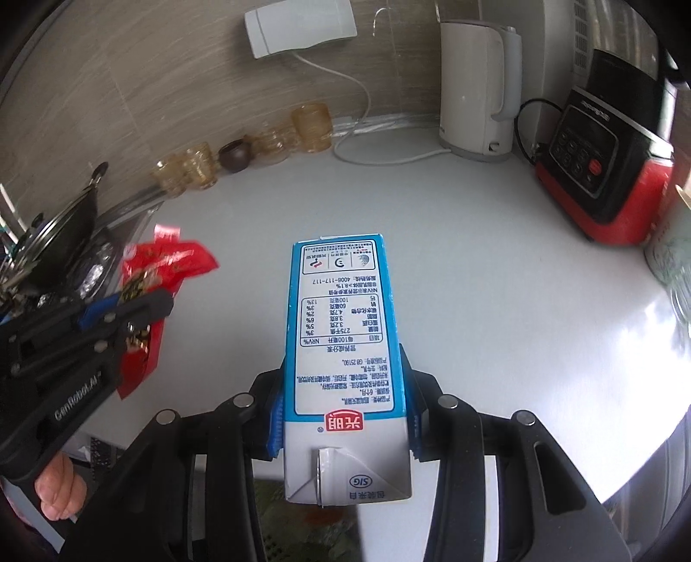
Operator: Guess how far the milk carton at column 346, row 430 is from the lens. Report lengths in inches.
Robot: Roughly 2.9 in from the viewpoint.
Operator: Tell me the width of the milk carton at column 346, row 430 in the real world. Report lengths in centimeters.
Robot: Probably around 3.9 cm.
